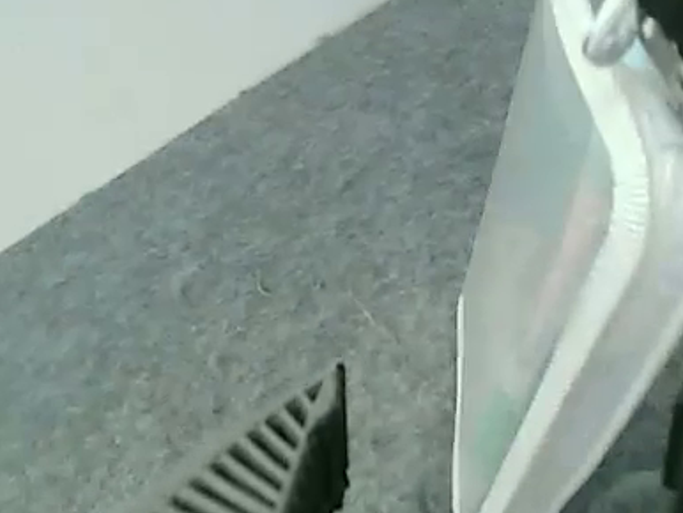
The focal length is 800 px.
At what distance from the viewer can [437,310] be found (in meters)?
0.338

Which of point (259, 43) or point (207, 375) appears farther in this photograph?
point (259, 43)

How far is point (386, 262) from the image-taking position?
363mm

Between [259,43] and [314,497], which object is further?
[259,43]

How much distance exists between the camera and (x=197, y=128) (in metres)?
0.477

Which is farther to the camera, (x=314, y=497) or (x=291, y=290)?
(x=291, y=290)

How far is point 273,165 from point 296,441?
1.097 feet

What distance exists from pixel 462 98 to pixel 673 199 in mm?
293

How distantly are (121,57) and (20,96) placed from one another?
0.195 ft

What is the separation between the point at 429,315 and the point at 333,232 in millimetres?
74

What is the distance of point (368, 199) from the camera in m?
0.391

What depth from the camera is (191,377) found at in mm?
369

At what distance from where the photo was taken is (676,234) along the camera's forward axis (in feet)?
0.411

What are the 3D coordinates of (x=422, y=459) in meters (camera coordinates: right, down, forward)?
(0.031, 0.077, 0.303)

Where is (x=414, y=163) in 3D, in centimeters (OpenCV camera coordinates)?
(3.6, -4.6, 39.3)

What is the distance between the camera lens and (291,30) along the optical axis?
1.660 ft

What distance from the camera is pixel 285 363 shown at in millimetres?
353
